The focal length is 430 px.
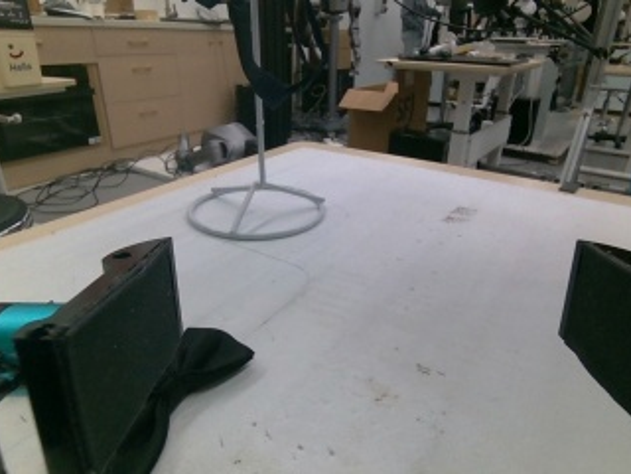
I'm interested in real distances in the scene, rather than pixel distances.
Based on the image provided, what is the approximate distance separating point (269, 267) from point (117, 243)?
0.14m

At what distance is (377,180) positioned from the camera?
21.11 inches

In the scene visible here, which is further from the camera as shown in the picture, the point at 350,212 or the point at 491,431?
the point at 350,212

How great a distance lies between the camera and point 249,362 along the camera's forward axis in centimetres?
24.1

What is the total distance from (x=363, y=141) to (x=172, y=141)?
57.53 inches

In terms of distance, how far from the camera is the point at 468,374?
23.3 cm

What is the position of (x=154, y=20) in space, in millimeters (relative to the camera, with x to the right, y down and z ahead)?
(-1028, -1384, 2756)

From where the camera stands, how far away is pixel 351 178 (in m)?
0.54

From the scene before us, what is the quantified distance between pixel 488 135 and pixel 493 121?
9.81 inches

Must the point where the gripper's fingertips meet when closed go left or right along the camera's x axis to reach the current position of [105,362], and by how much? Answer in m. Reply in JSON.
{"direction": "left", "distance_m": 0.045}

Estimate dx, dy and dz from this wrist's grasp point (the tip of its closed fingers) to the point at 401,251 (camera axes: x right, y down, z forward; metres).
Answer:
(0.061, 0.005, 0.251)

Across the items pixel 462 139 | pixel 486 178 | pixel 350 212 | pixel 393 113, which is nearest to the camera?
pixel 350 212

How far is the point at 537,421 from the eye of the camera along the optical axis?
8.05 inches

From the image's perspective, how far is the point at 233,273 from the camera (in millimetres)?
328

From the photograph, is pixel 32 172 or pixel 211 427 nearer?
pixel 211 427

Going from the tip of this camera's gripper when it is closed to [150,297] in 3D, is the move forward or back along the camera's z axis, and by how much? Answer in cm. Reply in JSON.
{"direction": "back", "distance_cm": 3.3}

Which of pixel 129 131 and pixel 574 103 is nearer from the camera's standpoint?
pixel 129 131

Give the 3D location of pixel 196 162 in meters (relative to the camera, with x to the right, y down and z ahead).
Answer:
(-0.688, -0.428, 2.497)

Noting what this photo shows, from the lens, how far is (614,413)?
209 mm

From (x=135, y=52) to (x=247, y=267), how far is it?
2838 mm

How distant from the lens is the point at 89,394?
0.205 ft

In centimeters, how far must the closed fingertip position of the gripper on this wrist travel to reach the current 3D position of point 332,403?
12.6

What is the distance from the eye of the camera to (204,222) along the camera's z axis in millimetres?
412

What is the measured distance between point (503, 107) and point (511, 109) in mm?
404

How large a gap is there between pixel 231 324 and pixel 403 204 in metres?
0.26

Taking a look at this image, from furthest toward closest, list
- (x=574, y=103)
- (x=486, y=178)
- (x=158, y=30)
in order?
1. (x=574, y=103)
2. (x=158, y=30)
3. (x=486, y=178)

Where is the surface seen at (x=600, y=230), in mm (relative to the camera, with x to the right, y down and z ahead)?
(282, -7, 413)
